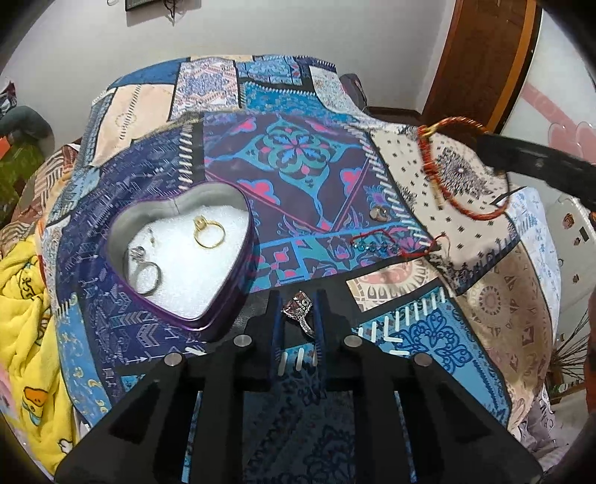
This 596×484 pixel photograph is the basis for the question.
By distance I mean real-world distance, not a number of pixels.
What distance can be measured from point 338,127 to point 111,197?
0.890 feet

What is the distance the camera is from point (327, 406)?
9.8cm

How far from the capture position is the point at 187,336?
0.376ft

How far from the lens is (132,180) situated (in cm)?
16.9

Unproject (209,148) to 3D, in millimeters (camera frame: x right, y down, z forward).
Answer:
(-90, -92, 205)

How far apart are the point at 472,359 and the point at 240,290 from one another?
0.170 meters

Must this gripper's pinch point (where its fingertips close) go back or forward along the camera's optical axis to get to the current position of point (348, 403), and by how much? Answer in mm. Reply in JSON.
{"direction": "back", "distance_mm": 32}

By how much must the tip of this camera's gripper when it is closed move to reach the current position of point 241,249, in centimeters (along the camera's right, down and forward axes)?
(-3.1, -2.9, -0.7)

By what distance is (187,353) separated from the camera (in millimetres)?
108

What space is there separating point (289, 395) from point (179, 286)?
0.271 ft

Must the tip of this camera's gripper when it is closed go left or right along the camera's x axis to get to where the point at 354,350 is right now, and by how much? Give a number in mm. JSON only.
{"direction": "right", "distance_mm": 20}

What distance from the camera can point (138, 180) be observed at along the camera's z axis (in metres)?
0.173

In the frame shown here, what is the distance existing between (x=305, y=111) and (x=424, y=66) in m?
1.840

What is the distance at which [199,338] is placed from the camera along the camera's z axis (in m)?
0.113

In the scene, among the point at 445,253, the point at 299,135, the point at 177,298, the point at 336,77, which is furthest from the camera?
the point at 336,77

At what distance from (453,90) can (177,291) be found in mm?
2167

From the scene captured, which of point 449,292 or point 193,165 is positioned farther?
point 193,165

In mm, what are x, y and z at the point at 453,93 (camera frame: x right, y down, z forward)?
(1276, -1212, 1277)

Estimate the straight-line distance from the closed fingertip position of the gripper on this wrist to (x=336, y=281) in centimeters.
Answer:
3.8

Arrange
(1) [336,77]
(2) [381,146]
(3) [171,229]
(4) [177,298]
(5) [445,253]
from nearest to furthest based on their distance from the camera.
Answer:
(4) [177,298] → (3) [171,229] → (5) [445,253] → (2) [381,146] → (1) [336,77]

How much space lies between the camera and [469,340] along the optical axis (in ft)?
0.402

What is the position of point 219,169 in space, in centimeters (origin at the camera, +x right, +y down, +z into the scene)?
(-7.4, -6.5, 19.7)

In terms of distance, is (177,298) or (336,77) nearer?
(177,298)

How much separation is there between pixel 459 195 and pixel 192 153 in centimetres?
29.8

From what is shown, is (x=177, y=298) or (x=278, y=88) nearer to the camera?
(x=177, y=298)

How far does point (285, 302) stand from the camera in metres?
0.140

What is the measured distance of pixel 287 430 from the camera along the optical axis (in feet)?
0.285
